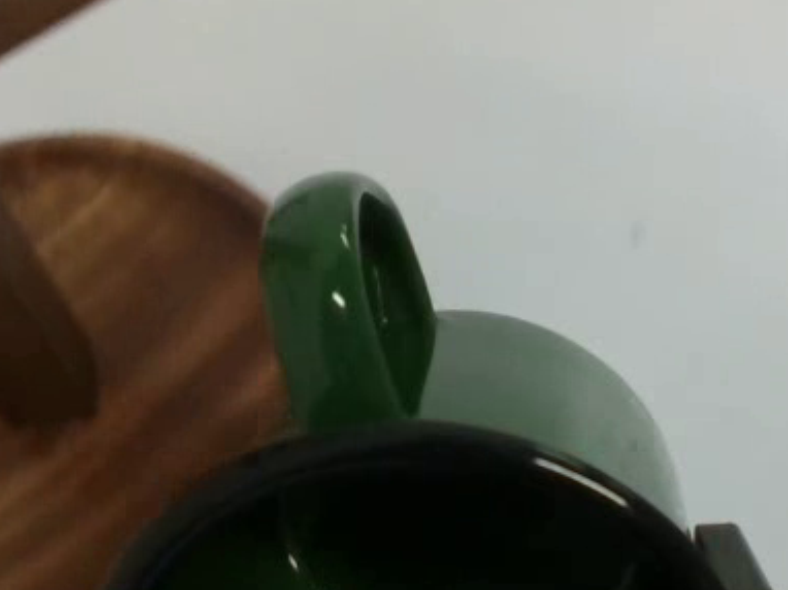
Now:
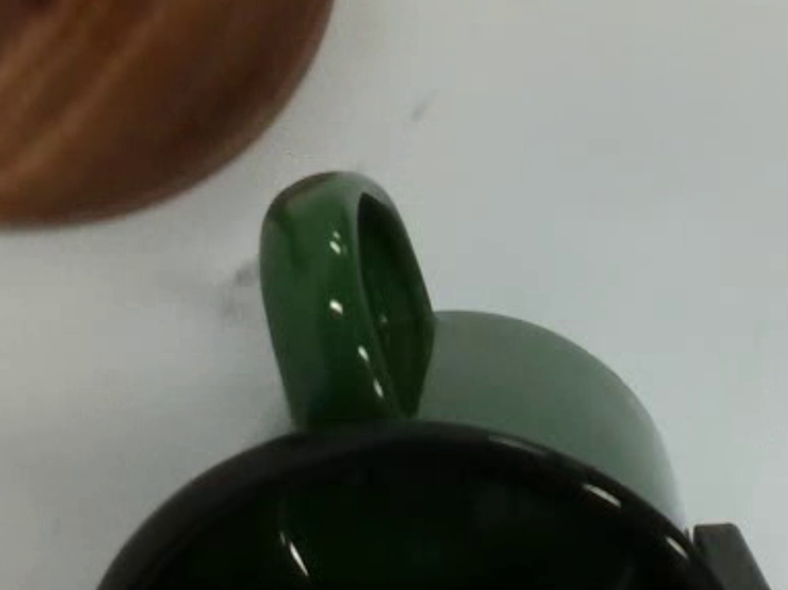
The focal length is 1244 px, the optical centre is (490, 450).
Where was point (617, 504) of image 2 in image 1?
moved
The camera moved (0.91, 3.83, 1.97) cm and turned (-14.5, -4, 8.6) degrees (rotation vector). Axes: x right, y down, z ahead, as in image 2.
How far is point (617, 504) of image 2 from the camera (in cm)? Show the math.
Match in image 1: it moved, so can't triangulate
Depth ≈ 15.2 cm
